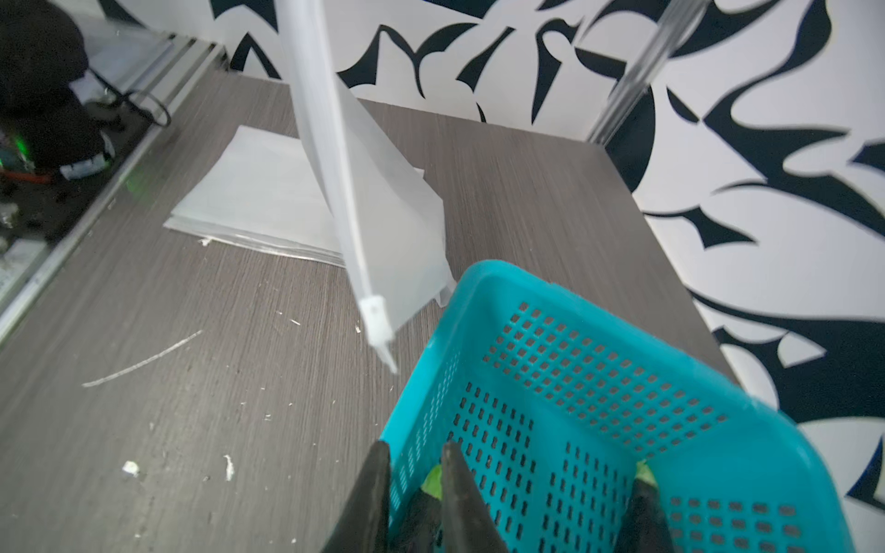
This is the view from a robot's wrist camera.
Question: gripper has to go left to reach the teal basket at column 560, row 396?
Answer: no

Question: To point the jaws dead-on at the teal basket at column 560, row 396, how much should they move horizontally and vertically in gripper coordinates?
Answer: It's 11.8 centimetres to the right and 12.2 centimetres down.

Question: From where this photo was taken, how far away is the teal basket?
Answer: It's about 27.6 centimetres away.

